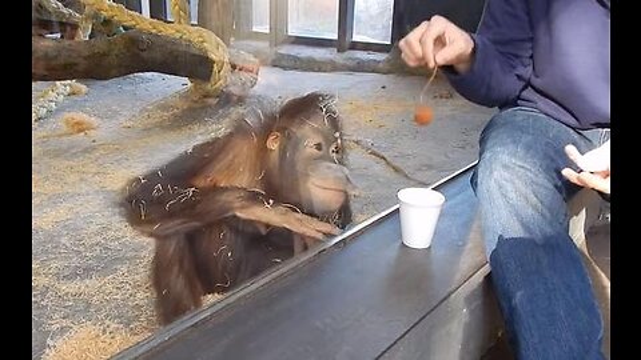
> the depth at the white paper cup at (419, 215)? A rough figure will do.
Its depth is about 1.5 metres.
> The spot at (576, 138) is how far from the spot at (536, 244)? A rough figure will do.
It comes to 0.2 metres.
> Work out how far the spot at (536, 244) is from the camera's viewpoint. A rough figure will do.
1.3 metres or so.
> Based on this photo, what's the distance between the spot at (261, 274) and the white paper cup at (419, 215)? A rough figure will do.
Roughly 0.3 metres in a straight line.
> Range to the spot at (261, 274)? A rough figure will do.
That's 1.4 metres.
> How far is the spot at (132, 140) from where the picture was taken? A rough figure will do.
The spot at (132, 140) sits about 1.3 metres away.
